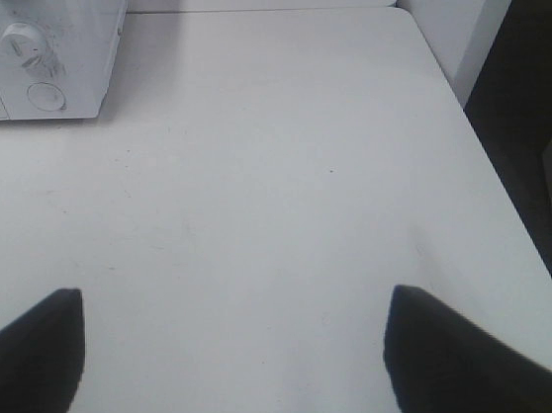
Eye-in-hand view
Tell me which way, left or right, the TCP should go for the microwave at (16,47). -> left
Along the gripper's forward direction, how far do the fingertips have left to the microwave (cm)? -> approx. 35.8 centimetres
